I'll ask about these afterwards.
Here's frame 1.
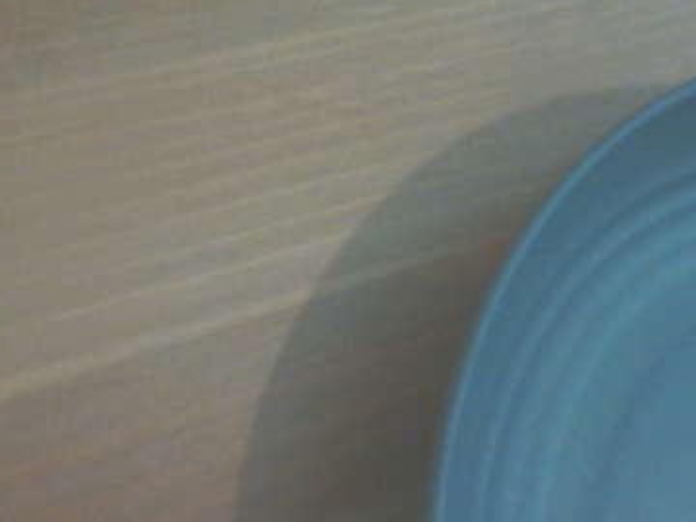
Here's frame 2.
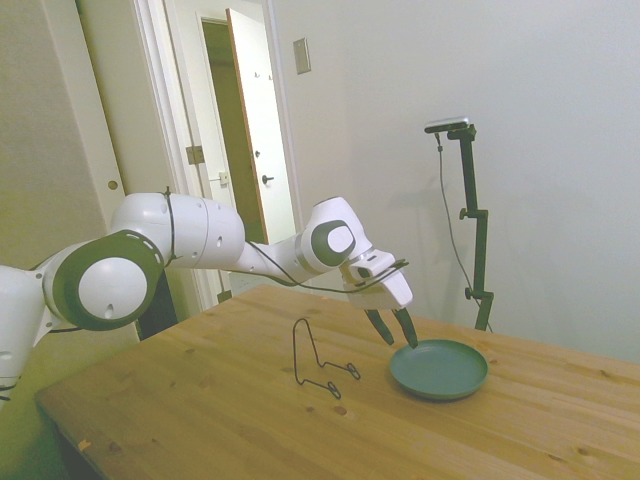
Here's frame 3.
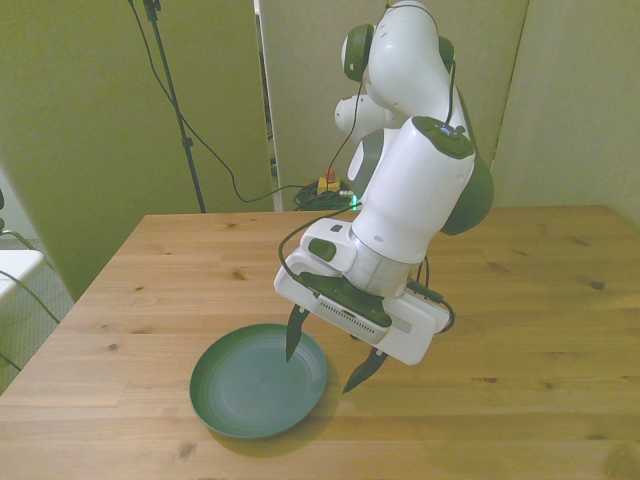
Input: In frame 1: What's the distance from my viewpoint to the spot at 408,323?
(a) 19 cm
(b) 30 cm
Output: a
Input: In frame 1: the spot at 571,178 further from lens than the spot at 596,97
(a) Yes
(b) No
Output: b
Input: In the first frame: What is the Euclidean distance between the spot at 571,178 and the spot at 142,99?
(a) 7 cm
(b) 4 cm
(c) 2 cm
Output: a
